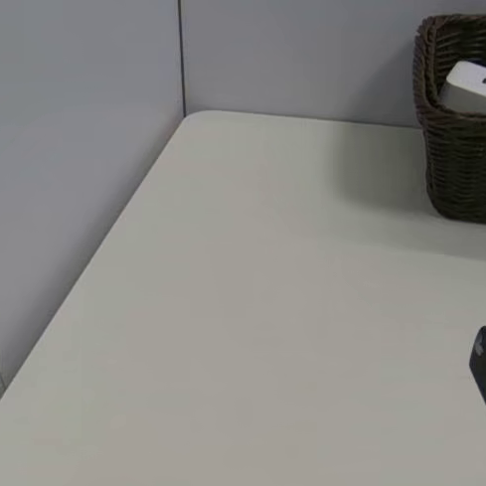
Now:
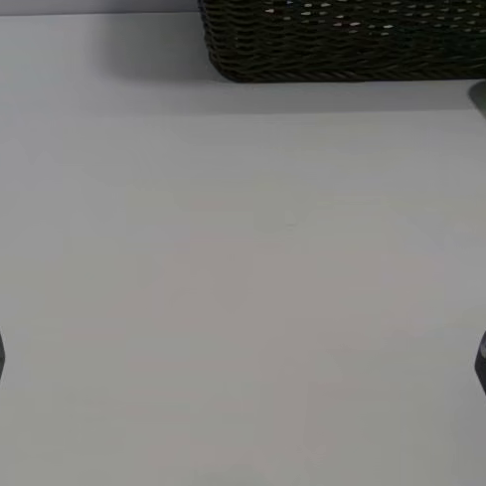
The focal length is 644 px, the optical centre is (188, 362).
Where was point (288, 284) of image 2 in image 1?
[454, 433]
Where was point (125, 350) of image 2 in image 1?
[323, 462]
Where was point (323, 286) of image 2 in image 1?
[481, 440]
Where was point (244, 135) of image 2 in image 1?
[444, 279]
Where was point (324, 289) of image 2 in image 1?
[482, 443]
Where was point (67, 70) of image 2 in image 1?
[304, 183]
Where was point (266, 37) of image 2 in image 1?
[480, 192]
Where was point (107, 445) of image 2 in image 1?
out of view
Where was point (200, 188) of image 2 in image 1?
[398, 327]
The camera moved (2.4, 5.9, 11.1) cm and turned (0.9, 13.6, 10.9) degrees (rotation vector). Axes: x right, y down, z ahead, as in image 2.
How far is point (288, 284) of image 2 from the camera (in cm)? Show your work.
Match in image 1: (454, 433)
Lens distortion: small
Without the rotation = (454, 433) rotated by (-0.9, -13.6, -10.9) degrees = (298, 404)
Parallax in y = 404 - 284 = 120 px
Pixels from centre = 404 - 362 = 42 px
Depth = (focal length × move down - pixels from centre × move ahead) / parallax = (644 × 5.9 - 42 × 11.1) / 120 = (3799.6 - 466.2) / 120 = 3333.4 / 120 = 27.8 cm
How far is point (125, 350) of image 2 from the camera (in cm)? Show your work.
Match in image 1: (323, 462)
Lens distortion: small
Without the rotation = (323, 462) rotated by (-0.9, -13.6, -10.9) degrees = (186, 457)
Parallax in y = 457 - 350 = 107 px
Pixels from centre = 457 - 362 = 95 px
Depth = (focal length × move down - pixels from centre × move ahead) / parallax = (644 × 5.9 - 95 × 11.1) / 107 = (3799.6 - 1054.5) / 107 = 2745.1 / 107 = 25.7 cm
